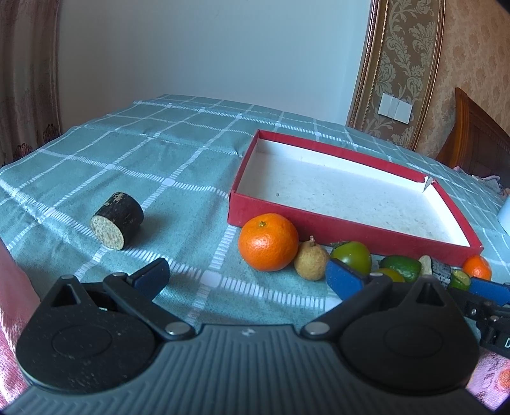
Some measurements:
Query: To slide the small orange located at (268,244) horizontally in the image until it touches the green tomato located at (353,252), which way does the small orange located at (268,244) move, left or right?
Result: right
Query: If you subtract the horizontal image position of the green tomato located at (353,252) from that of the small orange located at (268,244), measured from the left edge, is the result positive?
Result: no
